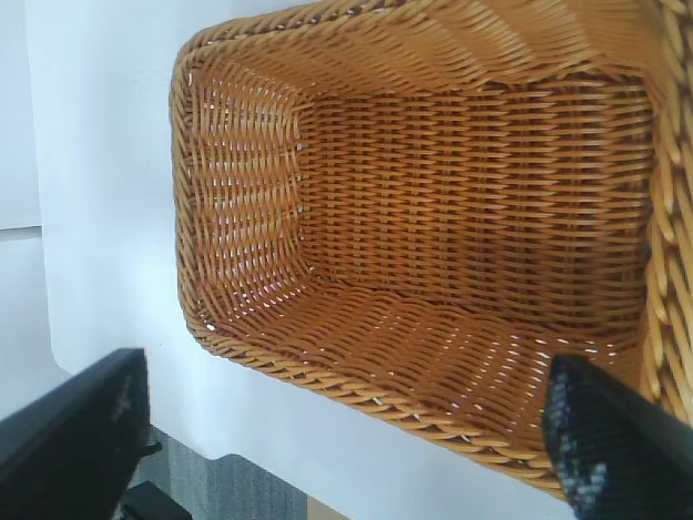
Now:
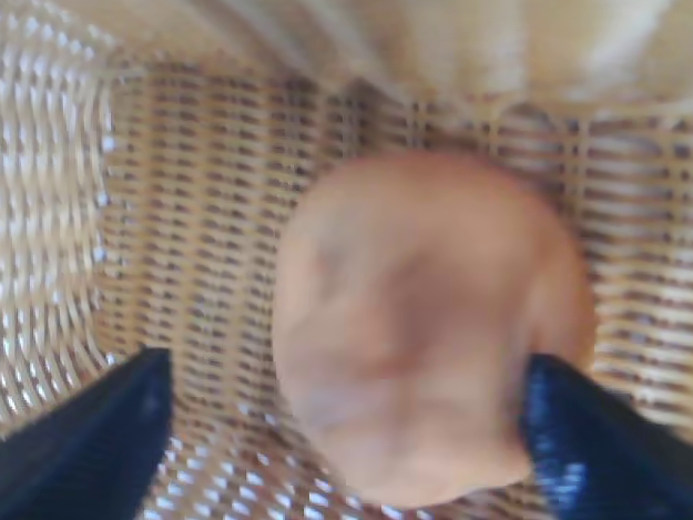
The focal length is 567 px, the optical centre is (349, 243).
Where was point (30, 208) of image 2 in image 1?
[266, 185]
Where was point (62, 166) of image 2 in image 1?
[278, 162]
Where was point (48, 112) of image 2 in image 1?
[270, 134]
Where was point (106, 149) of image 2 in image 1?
[298, 149]
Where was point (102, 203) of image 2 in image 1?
[299, 179]
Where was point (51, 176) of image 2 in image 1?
[273, 167]
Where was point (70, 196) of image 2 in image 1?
[283, 177]
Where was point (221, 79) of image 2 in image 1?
[350, 99]
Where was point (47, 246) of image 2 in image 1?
[275, 206]
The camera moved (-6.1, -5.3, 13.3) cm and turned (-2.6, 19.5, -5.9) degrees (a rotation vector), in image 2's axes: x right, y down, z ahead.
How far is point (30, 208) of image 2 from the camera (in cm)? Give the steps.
Match in image 1: (266, 185)
Lens distortion: small
Corrected for the turn = (266, 185) rotated by (2.6, -19.5, 5.9) degrees = (58, 130)
Shift in y = 130 - 208 = -78 px
Pixels from centre = 130 - 243 = -113 px
Depth = (focal length * move down - pixels from centre * move ahead) / shift = (567 * (-5.3) - (-113) * 13.3) / (-78) = (-3005.1 - (-1502.9)) / (-78) = -1502.2 / (-78) = 19.3 cm
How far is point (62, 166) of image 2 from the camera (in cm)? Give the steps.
Match in image 1: (278, 162)
Lens distortion: small
Corrected for the turn = (278, 162) rotated by (2.6, -19.5, 5.9) degrees = (75, 107)
Shift in y = 107 - 166 = -59 px
Pixels from centre = 107 - 243 = -136 px
Depth = (focal length * move down - pixels from centre * move ahead) / shift = (567 * (-5.3) - (-136) * 13.3) / (-59) = (-3005.1 - (-1808.8)) / (-59) = -1196.3 / (-59) = 20.3 cm
